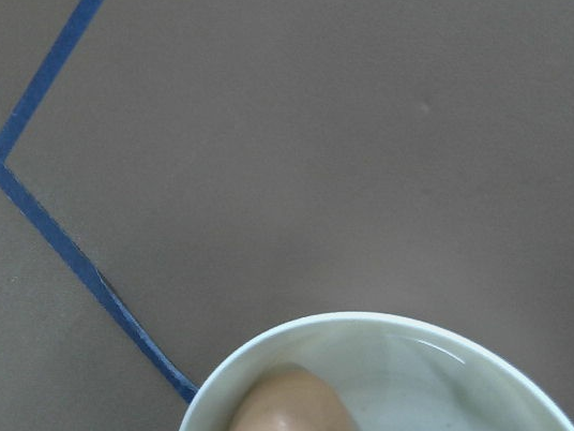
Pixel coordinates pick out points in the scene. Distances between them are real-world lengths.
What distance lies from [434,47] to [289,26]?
0.05 m

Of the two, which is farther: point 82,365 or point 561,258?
point 82,365

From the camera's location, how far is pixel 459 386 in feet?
0.54

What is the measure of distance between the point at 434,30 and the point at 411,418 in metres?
0.13

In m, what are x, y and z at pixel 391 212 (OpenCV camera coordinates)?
(0.037, -0.001, 0.175)

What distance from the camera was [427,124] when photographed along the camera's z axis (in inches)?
6.68

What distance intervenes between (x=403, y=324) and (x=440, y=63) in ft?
0.29

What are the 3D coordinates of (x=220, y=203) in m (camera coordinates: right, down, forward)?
(-0.026, -0.005, 0.197)

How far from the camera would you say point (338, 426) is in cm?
15.4

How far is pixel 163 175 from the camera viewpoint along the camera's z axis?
0.675 ft

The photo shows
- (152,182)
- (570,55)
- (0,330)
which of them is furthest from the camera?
(0,330)

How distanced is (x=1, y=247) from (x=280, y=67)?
158mm

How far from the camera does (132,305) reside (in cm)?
21.3

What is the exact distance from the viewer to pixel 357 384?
0.18m

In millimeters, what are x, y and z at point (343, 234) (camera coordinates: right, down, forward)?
(20, 7, 181)

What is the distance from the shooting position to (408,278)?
0.568 feet

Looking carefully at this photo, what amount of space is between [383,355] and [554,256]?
64 mm

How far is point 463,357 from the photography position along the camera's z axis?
0.16 meters

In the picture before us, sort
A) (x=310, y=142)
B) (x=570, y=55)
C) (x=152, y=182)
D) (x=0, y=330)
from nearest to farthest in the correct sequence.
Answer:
(x=570, y=55), (x=310, y=142), (x=152, y=182), (x=0, y=330)

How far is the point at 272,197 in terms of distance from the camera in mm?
190

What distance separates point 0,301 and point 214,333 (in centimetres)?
11.5

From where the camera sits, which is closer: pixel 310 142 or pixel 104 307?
pixel 310 142

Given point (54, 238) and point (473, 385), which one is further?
point (54, 238)
